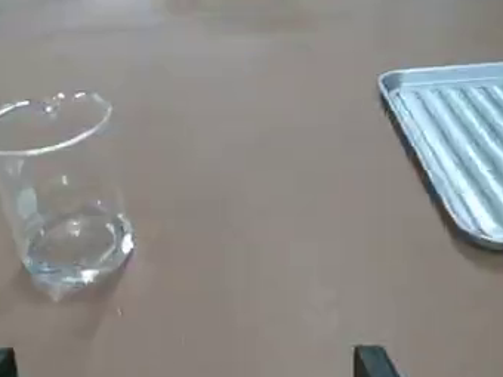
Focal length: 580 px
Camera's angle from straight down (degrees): 57
